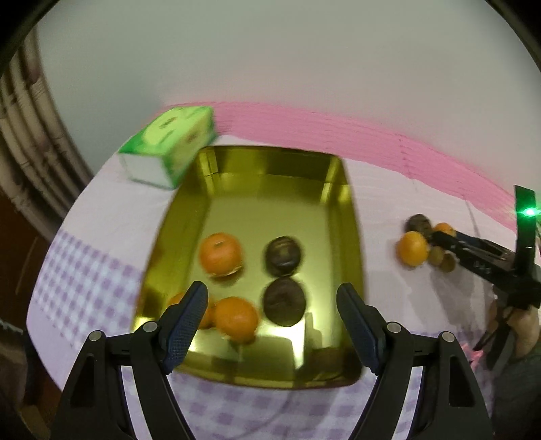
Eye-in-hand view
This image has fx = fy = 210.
1. Taking horizontal pixel position as a number rising toward the right, does the smaller tangerine near <412, 248> score higher than the green tissue pack?
yes
2. After rotating the image 180 degrees, would the green tissue pack be shown higher than the smaller tangerine near <412, 248>?
no
3. Going straight to the smaller tangerine near <412, 248> from the dark brown fruit near <284, 301>, does the wrist move toward the image's right or left side?
right
4. In the camera's view, which way would the green tissue pack need to slide to line up with the dark brown fruit near <284, 301>: left or right?
right
